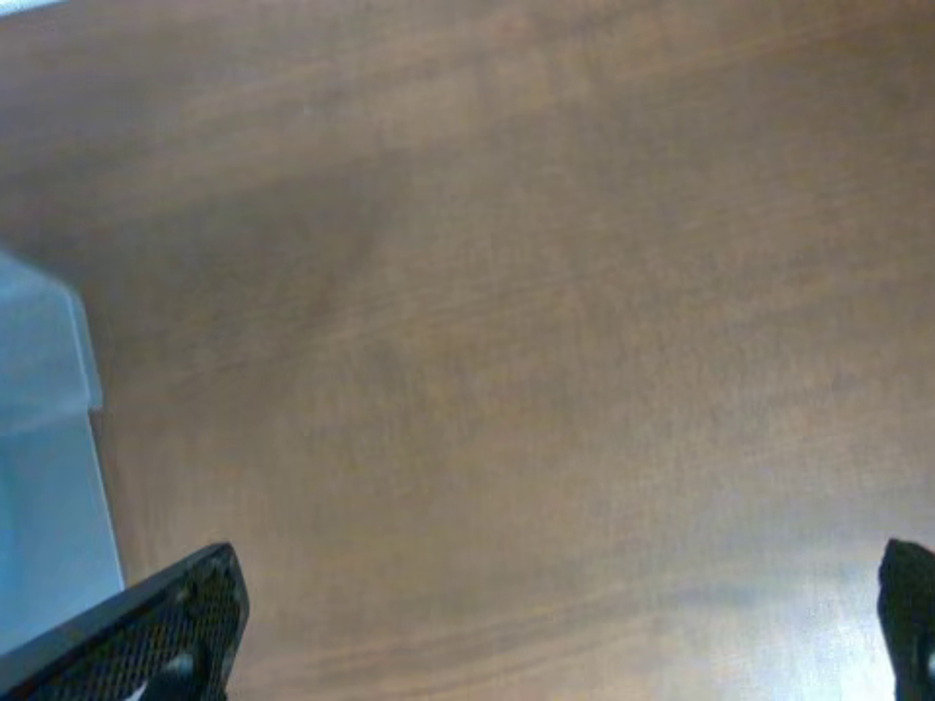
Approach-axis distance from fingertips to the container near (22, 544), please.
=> Approx. 7 in.
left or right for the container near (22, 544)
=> I'd say left.
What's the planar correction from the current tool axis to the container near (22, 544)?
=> Shift 10 in to the left and 6 in down.
